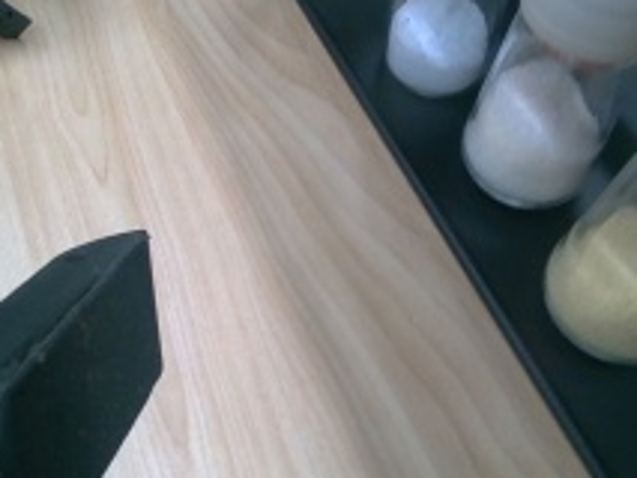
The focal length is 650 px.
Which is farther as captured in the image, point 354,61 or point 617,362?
point 354,61

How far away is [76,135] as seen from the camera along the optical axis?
14.72 inches

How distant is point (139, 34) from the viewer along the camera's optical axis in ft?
1.360

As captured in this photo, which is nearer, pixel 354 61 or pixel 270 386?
pixel 270 386

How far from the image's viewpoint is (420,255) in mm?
335

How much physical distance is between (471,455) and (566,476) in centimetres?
4.3

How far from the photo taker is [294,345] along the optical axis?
1.026ft

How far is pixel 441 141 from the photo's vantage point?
36.1 centimetres

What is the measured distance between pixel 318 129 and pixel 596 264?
0.592 feet

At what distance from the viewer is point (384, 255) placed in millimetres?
336

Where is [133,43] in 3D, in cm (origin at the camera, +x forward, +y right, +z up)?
(41.1, -11.4, 12.2)

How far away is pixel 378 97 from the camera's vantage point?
1.238ft

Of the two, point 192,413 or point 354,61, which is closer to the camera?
point 192,413

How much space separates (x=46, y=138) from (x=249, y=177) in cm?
11.6

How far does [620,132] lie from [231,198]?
227 mm

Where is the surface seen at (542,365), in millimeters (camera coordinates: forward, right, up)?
(296, 104, -59)

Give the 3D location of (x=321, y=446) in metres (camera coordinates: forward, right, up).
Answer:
(0.290, 0.002, -0.091)

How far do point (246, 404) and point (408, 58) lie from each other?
20.0cm

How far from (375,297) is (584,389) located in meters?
0.107

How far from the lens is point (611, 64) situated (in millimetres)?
243

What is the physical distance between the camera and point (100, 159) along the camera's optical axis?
366 millimetres
